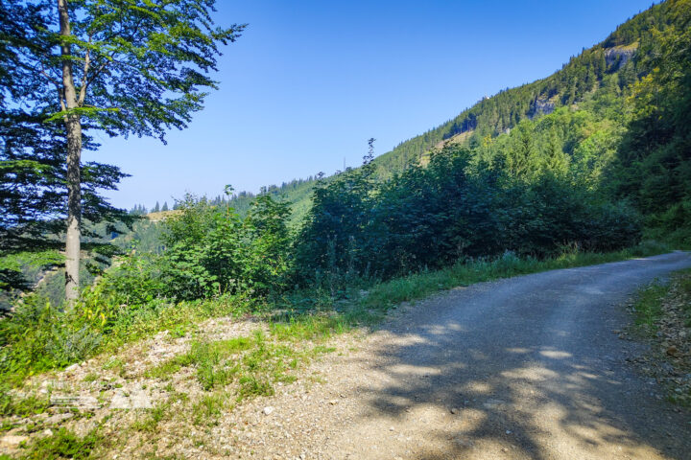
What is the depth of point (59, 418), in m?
3.502
